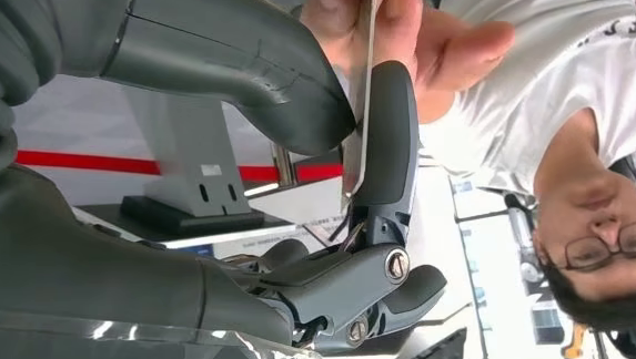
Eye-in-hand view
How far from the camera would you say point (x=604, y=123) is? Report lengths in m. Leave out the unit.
0.815

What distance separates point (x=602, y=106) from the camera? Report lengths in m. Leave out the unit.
0.810

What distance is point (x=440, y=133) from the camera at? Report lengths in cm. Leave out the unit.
84.9

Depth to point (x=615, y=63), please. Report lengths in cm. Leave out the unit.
79.9

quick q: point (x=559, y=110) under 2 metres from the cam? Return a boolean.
True

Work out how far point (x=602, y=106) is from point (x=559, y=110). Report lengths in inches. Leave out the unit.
2.9

